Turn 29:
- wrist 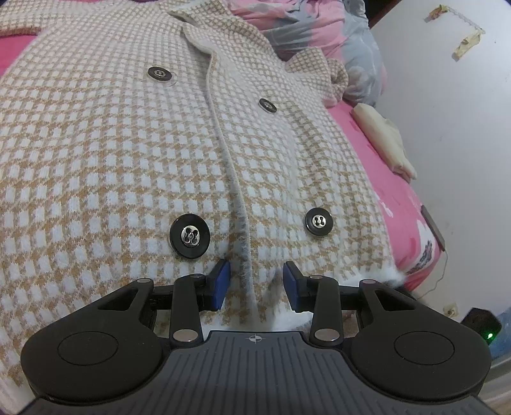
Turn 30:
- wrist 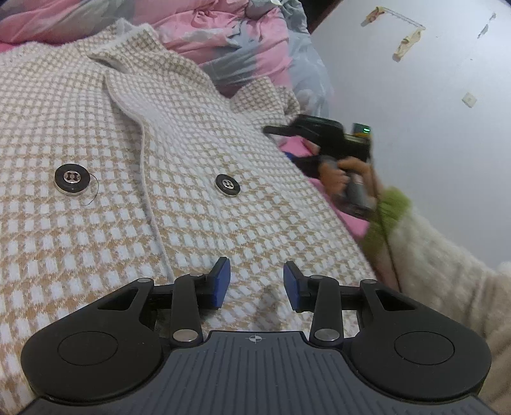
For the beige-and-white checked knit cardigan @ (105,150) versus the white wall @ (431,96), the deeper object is the white wall.
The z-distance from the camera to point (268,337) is 2.5 inches.
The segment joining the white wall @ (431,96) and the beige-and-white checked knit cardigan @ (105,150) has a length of 66.5 inches.
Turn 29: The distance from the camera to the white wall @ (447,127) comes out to 42.8 inches.
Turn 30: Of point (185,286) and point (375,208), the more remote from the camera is point (375,208).
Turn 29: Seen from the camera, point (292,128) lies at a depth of 11.6 inches.
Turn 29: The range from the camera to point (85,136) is 4.9 inches.
